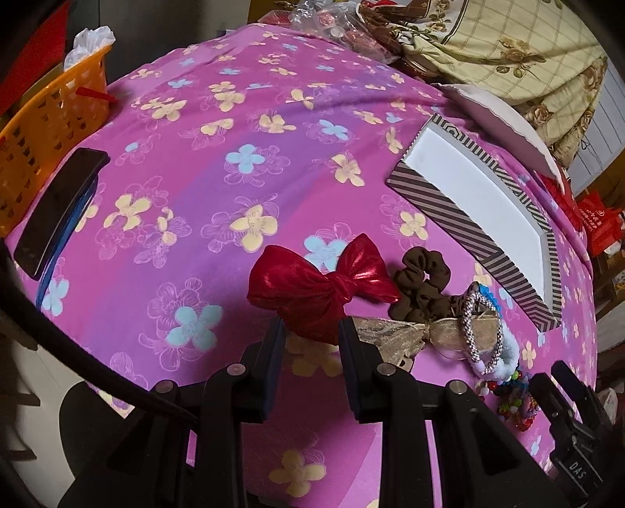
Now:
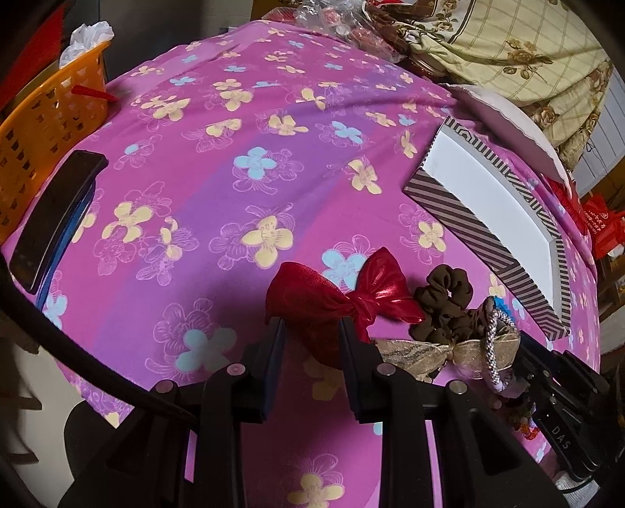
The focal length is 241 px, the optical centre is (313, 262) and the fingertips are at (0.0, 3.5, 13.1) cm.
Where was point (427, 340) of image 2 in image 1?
[404, 319]
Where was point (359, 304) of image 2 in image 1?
[337, 283]
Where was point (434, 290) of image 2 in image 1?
[409, 271]
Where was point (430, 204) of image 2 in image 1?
[412, 196]
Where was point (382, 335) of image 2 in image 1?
[360, 314]
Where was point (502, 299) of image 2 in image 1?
[488, 288]
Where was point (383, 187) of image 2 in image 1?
[366, 180]
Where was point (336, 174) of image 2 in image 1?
[319, 167]
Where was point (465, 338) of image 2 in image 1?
[441, 317]
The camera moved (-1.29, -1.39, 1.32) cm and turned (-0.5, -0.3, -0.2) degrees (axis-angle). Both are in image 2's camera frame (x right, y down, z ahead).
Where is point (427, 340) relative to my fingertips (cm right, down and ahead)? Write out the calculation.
Same point in image 1: (404, 319)
Lens distortion: too large to triangulate
Estimated depth ≈ 16.0 cm
Right of the camera ≈ 8.6 cm
Down from the camera ≈ 5.8 cm
From the fingertips = (right, down, depth) - fingertips = (8.6, 5.8, 16.0) - (0.0, 3.5, 13.1) = (8.6, 2.3, 2.9) cm
If I closed now, would that point be between the fingertips? no
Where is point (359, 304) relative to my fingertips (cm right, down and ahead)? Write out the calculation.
Same point in image 1: (337, 283)
Lens distortion: small
Without the rotation = (337, 283) rotated by (0.5, 0.3, 0.2) degrees = (338, 281)
Shift in y = 281 - 304 = -23 px
Pixels from centre = 281 - 262 = 19 px
Depth = (focal length × move down - pixels from centre × move ahead) / shift = (241 × (-1.39) - 19 × 1.32) / (-23) = (-334.99 - 25.08) / (-23) = -360.07 / (-23) = 15.7 cm
Right of the camera = (x - centre x) × depth / focal length = (359 - 313) × 15.7 / 241 = 3.0 cm
Down from the camera = (y - centre y) × depth / focal length = (304 - 262) × 15.7 / 241 = 2.7 cm
From the fingertips = (right, down, depth) - fingertips = (3.0, 2.7, 15.7) - (0.0, 3.5, 13.1) = (3.0, -0.8, 2.6) cm
If I closed now, would that point be between the fingertips? no
